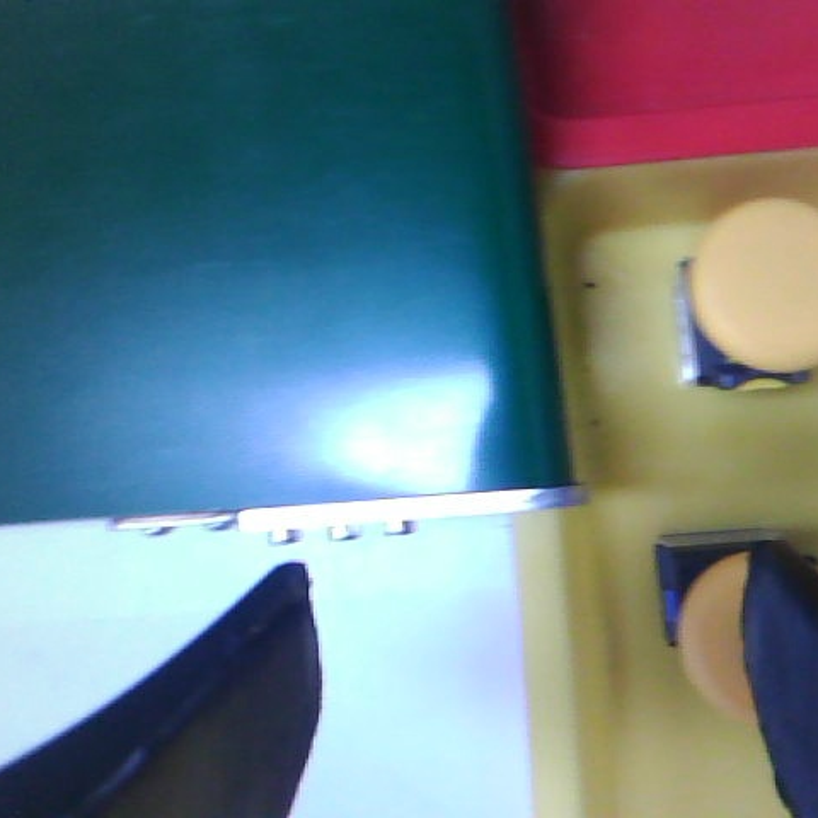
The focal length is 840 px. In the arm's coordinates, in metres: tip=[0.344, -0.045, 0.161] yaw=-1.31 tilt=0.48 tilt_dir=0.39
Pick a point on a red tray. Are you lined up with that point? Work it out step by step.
Red tray: pixel (634, 80)
Spot straight below the gripper: (568, 553)
Error right in the image: about 0.024 m
Error up in the image: about 0.144 m
Image right, in the arm's axes = (cos(yaw), sin(yaw)) = (cos(-1.31), sin(-1.31)) = (0.258, -0.966)
Image up, in the arm's axes = (-sin(yaw), cos(yaw)) = (0.966, 0.258)
Move = error right * image right + error up * image up = 0.024 * (0.258, -0.966) + 0.144 * (0.966, 0.258) = (0.145, 0.014) m
Target = tip + move = (0.344, -0.045) + (0.145, 0.014) = (0.489, -0.031) m
Distance to move = sqrt(0.145^2 + 0.014^2) = 0.146 m
Lined up (within 0.02 m)? 0.146 >= 0.02, so no
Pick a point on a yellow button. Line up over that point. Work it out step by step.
Yellow button: pixel (774, 276)
Spot straight below the gripper: (568, 553)
Error right in the image: about 0.049 m
Error up in the image: about 0.064 m
Image right, in the arm's axes = (cos(yaw), sin(yaw)) = (cos(-1.31), sin(-1.31)) = (0.258, -0.966)
Image up, in the arm's axes = (-sin(yaw), cos(yaw)) = (0.966, 0.258)
Move = error right * image right + error up * image up = 0.049 * (0.258, -0.966) + 0.064 * (0.966, 0.258) = (0.074, -0.031) m
Target = tip + move = (0.344, -0.045) + (0.074, -0.031) = (0.418, -0.076) m
Distance to move = sqrt(0.074^2 + (-0.031)^2) = 0.080 m
Lined up before the move (within 0.02 m)? 0.080 >= 0.02, so no
